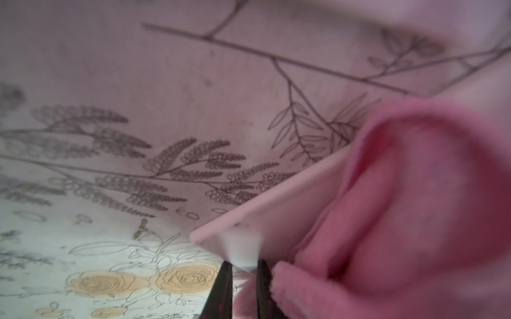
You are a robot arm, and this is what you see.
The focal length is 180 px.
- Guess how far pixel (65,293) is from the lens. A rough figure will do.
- 3 inches
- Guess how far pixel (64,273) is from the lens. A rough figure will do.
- 3 inches
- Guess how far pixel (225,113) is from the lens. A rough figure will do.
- 2 inches
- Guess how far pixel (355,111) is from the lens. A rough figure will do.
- 2 inches
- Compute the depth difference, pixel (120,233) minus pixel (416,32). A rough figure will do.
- 1 inch
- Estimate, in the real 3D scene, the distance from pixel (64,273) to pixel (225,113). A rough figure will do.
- 4 inches
